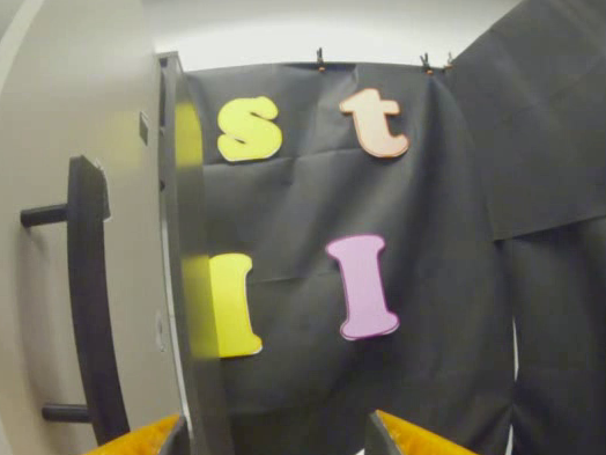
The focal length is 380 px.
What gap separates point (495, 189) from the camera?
86.7 cm

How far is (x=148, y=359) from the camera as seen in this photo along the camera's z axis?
29.1 cm

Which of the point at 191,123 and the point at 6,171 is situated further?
the point at 191,123

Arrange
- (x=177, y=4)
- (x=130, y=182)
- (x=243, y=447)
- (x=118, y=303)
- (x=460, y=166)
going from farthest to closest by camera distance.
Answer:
(x=177, y=4), (x=460, y=166), (x=243, y=447), (x=130, y=182), (x=118, y=303)

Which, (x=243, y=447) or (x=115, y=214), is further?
(x=243, y=447)

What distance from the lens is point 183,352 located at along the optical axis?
396 millimetres

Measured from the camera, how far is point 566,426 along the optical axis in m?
0.561

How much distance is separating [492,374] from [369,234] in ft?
1.744

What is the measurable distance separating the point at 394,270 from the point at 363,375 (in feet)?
1.011

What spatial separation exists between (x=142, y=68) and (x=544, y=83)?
823 mm

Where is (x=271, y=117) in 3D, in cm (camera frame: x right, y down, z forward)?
(-8.8, -37.3, 104.8)

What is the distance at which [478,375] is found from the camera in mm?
801

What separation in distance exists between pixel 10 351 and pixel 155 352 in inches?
9.73

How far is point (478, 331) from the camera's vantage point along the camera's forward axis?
0.828 metres

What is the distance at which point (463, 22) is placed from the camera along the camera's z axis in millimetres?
1143

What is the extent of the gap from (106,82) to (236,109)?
0.850 metres

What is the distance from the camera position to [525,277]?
2.528ft

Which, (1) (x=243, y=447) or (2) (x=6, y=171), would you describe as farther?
(1) (x=243, y=447)

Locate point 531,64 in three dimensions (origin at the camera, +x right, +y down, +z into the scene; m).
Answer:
(0.559, -0.475, 0.690)

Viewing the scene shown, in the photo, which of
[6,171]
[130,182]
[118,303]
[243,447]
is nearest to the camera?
[6,171]

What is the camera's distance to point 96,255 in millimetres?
133

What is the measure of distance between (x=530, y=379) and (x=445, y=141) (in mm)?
754

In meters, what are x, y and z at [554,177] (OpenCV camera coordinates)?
(0.562, -0.148, 0.680)
